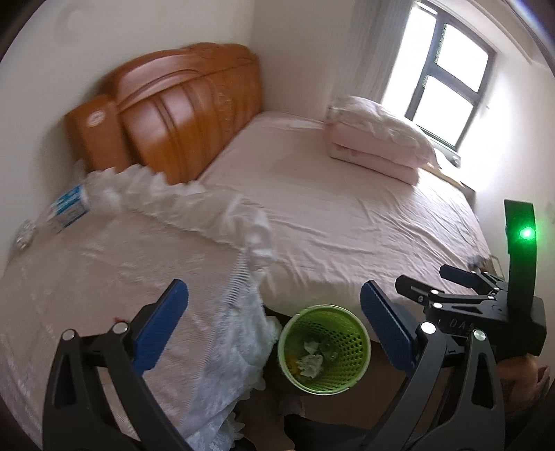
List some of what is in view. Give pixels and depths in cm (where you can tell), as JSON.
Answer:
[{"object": "wooden headboard", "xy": [180, 108], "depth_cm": 66.9}, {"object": "lace-covered tabletop", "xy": [103, 278]}, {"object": "bed", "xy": [346, 222], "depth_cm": 86.8}, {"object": "green basket", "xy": [358, 350], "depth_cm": 54.3}, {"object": "window", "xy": [447, 76]}, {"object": "clear plastic bottle", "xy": [25, 235]}]

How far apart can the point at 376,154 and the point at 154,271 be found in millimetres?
1236

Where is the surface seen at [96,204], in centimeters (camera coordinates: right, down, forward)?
(-38.6, -4.7, 34.9)

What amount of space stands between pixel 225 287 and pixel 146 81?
2.262ft

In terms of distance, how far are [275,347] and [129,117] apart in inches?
33.79

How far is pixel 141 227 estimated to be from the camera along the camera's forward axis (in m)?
0.324

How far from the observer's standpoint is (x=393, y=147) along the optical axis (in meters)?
1.033

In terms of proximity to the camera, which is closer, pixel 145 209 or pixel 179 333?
pixel 179 333

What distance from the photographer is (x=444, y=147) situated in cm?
184.7

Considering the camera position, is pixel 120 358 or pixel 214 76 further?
pixel 214 76

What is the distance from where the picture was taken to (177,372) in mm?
195

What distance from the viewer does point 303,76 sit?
1.387 metres

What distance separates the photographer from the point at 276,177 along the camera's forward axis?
3.286 ft

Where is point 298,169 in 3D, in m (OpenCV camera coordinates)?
(0.128, -0.294, 1.077)

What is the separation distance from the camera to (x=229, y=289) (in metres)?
0.284

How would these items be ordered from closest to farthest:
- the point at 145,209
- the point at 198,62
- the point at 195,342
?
the point at 195,342
the point at 145,209
the point at 198,62

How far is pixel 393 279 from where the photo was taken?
0.699 metres

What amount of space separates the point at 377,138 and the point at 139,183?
1.147 m
